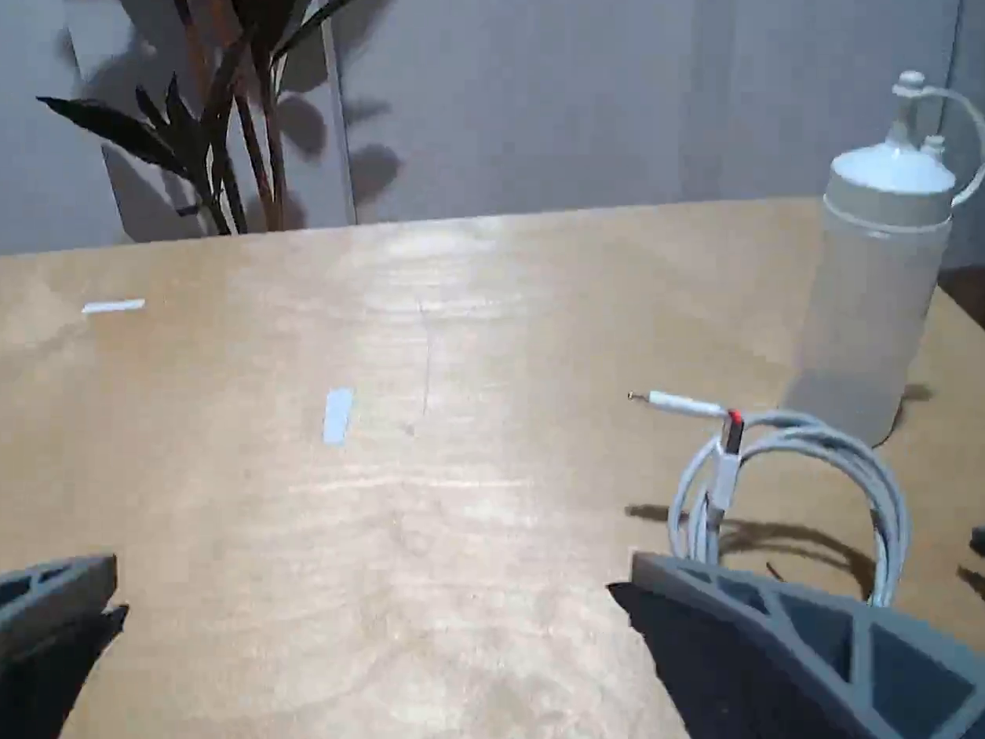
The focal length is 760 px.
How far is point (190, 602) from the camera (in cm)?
30.2
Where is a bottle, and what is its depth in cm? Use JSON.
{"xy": [886, 206], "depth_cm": 27.1}
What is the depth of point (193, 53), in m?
1.36
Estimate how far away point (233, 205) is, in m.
1.53
